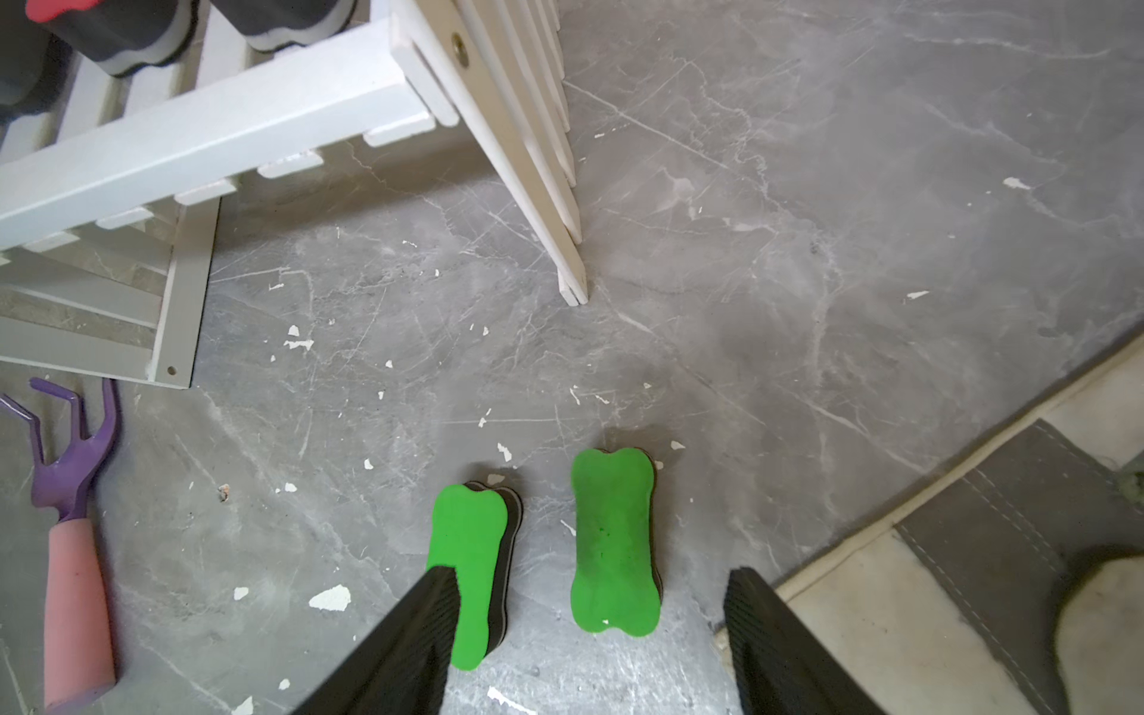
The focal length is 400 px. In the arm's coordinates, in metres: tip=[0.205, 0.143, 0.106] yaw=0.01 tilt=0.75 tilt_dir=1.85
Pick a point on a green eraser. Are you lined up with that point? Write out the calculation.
Green eraser: pixel (617, 597)
Spot straight below the gripper: (632, 536)
Error right in the picture ≈ -0.006 m
Error up in the picture ≈ -0.023 m
Picture right, in the arm's axes = (cos(yaw), sin(yaw)) = (cos(0.01), sin(0.01)) = (1.000, 0.010)
Picture up, in the arm's axes = (-sin(yaw), cos(yaw)) = (-0.010, 1.000)
Move = error right * picture right + error up * picture up = -0.006 * (1.000, 0.010) + (-0.023) * (-0.010, 1.000) = (-0.006, -0.023) m
New position = tip + move = (0.205, 0.143) + (-0.006, -0.023) = (0.199, 0.120) m
Length of the move = sqrt((-0.006)^2 + (-0.023)^2) = 0.024 m
Lined up (within 0.02 m)? 0.024 >= 0.02, so no
